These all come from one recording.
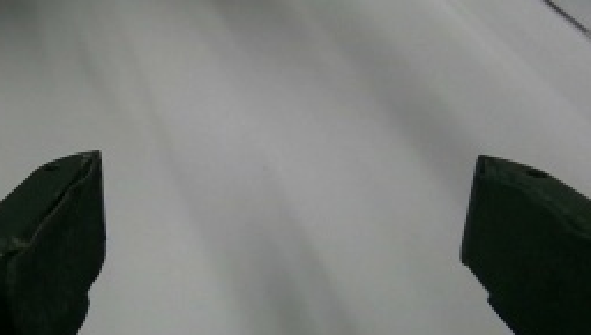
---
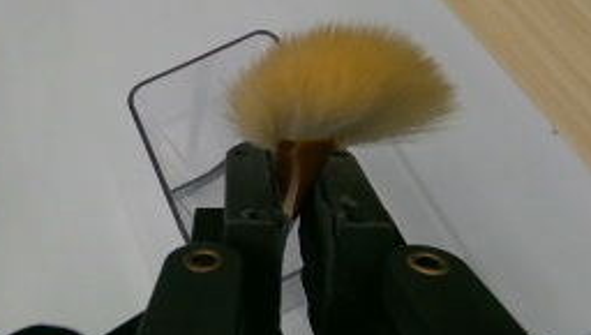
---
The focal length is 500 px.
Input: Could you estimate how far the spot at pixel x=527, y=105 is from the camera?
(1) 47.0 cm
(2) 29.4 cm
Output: (2)
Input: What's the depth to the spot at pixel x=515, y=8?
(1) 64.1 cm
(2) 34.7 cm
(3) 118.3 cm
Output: (2)
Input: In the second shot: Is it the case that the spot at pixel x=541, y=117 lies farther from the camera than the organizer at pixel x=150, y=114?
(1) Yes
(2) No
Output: (1)
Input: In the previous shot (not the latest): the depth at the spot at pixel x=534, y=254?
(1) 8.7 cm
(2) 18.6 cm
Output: (1)
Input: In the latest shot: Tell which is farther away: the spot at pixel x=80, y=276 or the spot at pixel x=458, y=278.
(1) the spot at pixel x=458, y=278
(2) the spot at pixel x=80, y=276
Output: (2)
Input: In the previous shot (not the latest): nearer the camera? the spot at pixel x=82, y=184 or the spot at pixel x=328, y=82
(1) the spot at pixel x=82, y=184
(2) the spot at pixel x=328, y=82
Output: (1)
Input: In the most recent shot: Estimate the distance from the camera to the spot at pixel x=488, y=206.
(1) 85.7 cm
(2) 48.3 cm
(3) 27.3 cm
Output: (3)
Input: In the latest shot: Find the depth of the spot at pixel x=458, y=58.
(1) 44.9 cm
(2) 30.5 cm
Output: (2)
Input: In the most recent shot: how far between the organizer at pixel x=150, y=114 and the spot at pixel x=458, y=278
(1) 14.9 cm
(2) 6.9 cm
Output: (1)
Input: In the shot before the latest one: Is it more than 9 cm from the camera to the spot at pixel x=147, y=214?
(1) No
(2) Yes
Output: (2)
